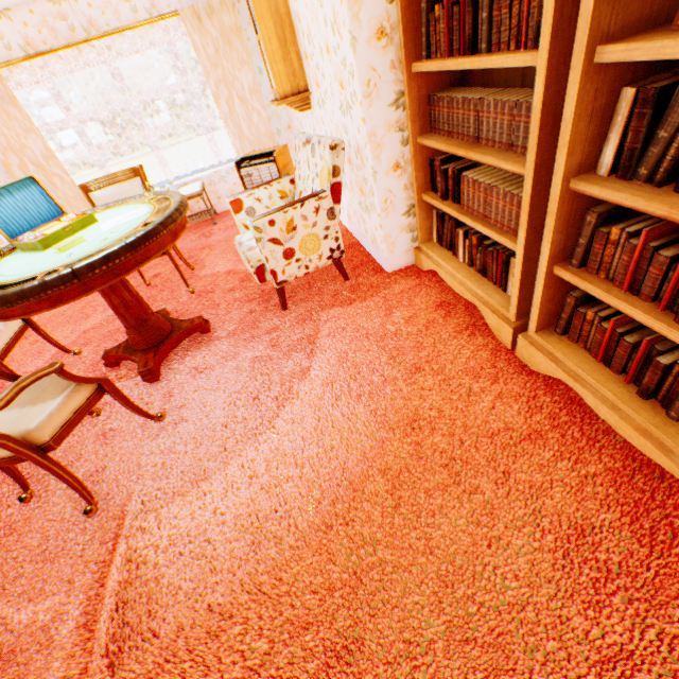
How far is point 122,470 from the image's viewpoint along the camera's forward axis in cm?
222

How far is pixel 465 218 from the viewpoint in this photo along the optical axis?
2.26 meters

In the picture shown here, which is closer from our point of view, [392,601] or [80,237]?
[392,601]

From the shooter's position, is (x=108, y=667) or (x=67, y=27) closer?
(x=108, y=667)

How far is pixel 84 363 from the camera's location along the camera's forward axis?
3312 millimetres

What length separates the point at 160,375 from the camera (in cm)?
284

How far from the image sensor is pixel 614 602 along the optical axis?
4.01 ft

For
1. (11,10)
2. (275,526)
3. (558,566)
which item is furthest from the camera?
(11,10)

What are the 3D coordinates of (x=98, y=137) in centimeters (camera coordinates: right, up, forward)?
(-3992, 3343, 5616)

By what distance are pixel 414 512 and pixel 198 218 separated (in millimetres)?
5527

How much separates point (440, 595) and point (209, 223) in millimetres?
5910

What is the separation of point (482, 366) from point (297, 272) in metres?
1.65

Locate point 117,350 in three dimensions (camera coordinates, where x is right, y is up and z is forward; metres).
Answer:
(-1.98, -0.10, 3.02)

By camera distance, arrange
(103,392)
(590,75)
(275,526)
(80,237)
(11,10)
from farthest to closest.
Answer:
(11,10)
(80,237)
(103,392)
(275,526)
(590,75)

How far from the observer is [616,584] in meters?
1.28

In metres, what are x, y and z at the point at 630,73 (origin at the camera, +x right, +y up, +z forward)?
(1.05, 0.96, 1.22)

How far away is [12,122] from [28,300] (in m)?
4.71

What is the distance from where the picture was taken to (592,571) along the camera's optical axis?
1.29 metres

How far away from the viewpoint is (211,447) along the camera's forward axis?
2184 millimetres

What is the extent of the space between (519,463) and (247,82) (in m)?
5.99

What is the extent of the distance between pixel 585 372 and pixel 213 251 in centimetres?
445

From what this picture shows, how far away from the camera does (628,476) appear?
1.52m

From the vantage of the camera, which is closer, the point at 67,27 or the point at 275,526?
the point at 275,526
